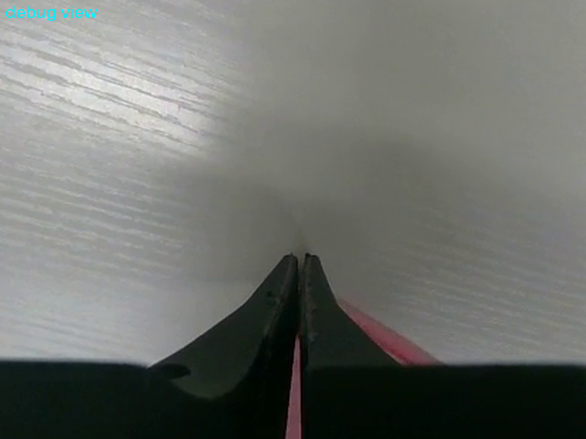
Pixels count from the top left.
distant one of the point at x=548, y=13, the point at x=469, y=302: point at x=469, y=302
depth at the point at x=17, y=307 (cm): 15.0
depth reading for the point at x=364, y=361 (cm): 8.2
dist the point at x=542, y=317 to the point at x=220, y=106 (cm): 10.6
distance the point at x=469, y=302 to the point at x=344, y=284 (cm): 3.6
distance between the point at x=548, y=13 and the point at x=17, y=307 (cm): 15.5
